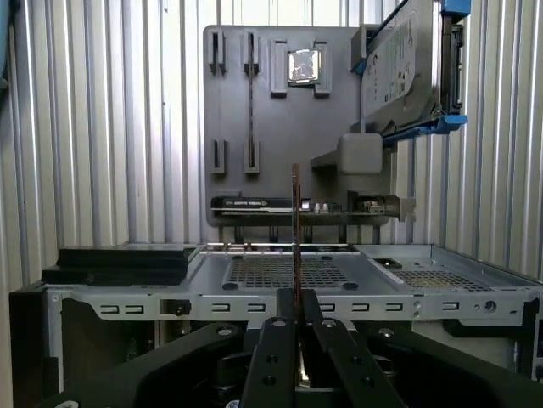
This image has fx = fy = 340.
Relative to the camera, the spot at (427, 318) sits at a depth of 217 millimetres.
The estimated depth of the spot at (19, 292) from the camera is 202 millimetres.
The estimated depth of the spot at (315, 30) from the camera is 354 millimetres.
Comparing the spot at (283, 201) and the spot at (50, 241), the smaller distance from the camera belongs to the spot at (283, 201).
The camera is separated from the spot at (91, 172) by 363 millimetres.
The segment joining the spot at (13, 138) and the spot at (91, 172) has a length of 88 millimetres.
